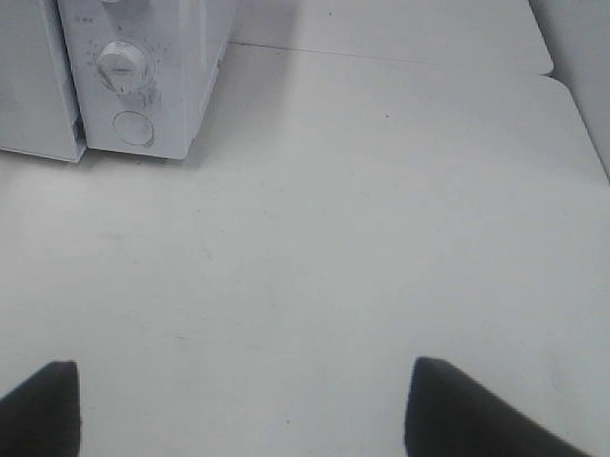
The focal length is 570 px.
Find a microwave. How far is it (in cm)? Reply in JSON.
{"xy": [55, 79], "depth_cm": 47.5}
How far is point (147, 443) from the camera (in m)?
0.36
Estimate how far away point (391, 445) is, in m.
0.37
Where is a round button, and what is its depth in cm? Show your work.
Position in the image: (134, 128)
Edge pixels: (114, 128), (152, 128)
Span in pixels = 152 - 114 = 38 px
Real span ≈ 3.4 cm
Depth = focal length × real span / span in pixels = 570 × 3.4 / 38 = 51.0 cm
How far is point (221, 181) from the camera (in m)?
0.53
